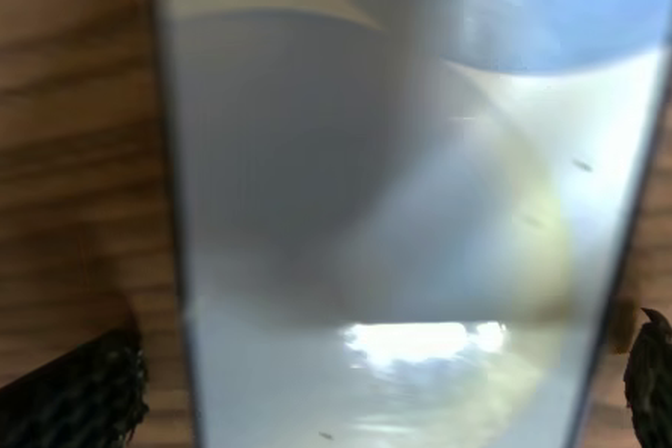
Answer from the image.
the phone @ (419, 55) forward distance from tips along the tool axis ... 8 millimeters.
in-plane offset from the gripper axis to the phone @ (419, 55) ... Right 9 millimeters, then up 56 millimeters.
